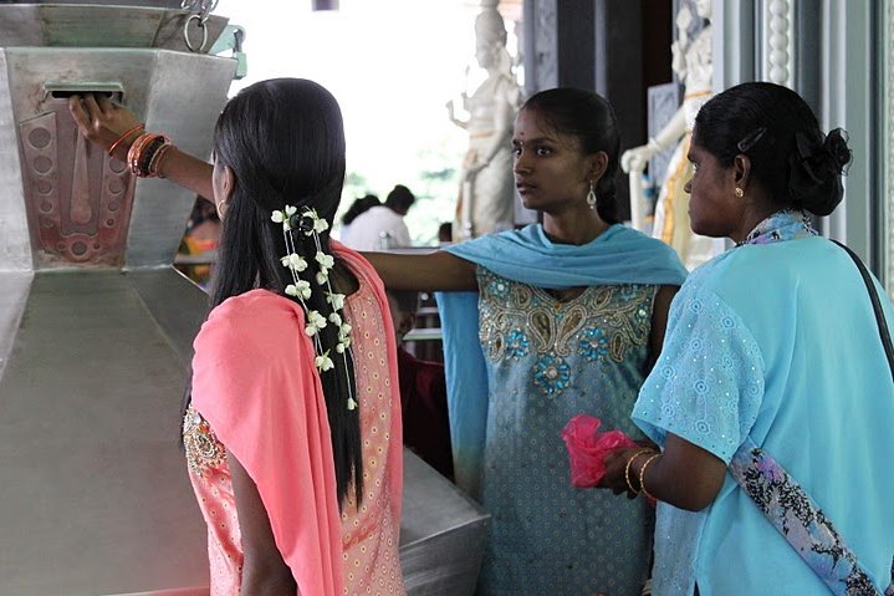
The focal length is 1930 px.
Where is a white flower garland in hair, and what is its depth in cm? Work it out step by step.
Pixel: (305, 285)
Edges: (292, 205), (352, 409)
Size in the image = √((352 - 292)² + (409 - 205)²) = 213 px
Real size ≈ 36.0 cm
Depth = focal length · real size / size in the image = 1930 · 36.0 / 213 = 326.2 cm
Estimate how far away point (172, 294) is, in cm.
401.0
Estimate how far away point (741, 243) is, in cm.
368.4
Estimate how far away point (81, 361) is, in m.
3.727
